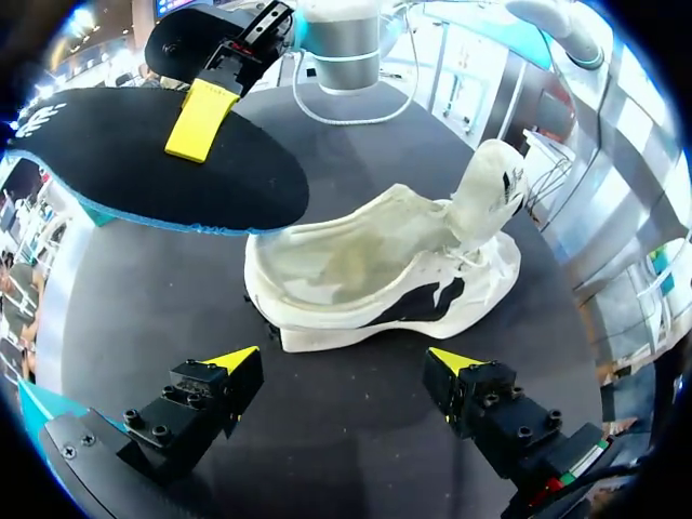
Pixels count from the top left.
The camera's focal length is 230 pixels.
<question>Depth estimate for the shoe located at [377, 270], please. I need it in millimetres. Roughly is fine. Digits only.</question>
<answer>214</answer>
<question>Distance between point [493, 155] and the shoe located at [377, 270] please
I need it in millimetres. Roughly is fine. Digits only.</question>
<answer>143</answer>
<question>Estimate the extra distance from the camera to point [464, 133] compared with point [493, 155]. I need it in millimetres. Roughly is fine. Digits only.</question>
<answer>1966</answer>
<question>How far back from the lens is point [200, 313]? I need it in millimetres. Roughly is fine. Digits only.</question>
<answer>222</answer>
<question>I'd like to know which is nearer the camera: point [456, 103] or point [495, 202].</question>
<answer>point [495, 202]</answer>
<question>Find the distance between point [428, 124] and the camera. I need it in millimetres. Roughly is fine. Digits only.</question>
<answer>488</answer>
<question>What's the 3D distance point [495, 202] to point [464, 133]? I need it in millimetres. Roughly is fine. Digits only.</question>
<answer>2780</answer>
